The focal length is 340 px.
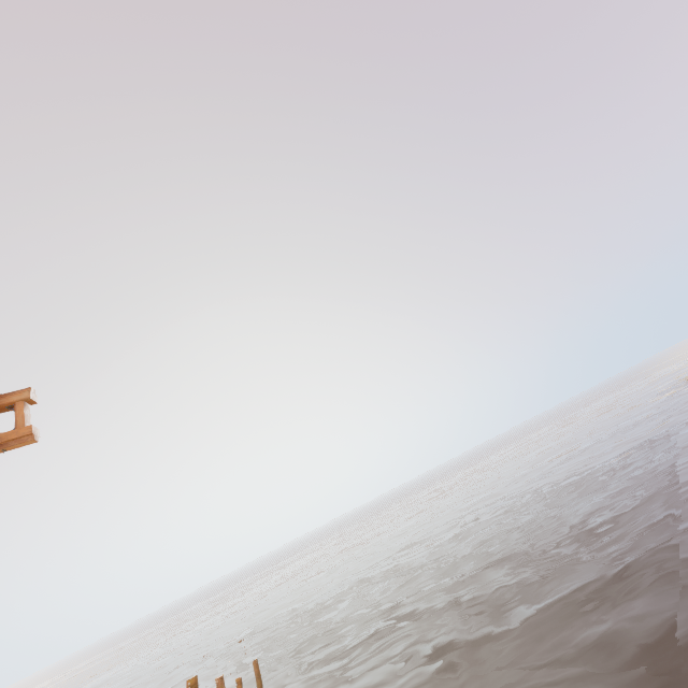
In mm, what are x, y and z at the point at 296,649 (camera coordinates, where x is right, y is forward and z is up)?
(-2488, 17891, -15906)

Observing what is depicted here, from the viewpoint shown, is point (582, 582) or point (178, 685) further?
point (178, 685)

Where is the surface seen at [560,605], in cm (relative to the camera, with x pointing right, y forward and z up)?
(621, 987, -751)

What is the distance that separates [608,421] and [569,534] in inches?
1536

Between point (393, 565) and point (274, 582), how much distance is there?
147 ft

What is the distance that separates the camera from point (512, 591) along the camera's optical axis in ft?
40.0

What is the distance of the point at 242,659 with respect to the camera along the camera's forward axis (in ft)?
69.8

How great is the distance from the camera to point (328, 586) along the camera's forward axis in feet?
101

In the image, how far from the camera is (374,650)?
515 inches

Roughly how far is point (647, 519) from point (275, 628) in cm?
2483

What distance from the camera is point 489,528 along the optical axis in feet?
73.2

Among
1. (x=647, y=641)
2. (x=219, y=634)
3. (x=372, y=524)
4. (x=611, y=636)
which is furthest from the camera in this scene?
(x=372, y=524)

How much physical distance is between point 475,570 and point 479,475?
50.7 m

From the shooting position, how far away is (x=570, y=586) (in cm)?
1062

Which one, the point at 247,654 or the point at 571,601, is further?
the point at 247,654

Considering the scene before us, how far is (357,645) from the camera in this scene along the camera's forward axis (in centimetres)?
1441

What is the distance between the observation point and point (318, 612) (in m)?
23.3

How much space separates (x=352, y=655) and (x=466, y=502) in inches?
1124

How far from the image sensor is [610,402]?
7669 cm

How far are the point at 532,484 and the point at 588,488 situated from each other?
34.4 ft

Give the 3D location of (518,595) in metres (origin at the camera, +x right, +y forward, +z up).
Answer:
(5.95, 11.72, -8.55)

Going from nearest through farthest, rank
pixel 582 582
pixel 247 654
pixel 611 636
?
1. pixel 611 636
2. pixel 582 582
3. pixel 247 654
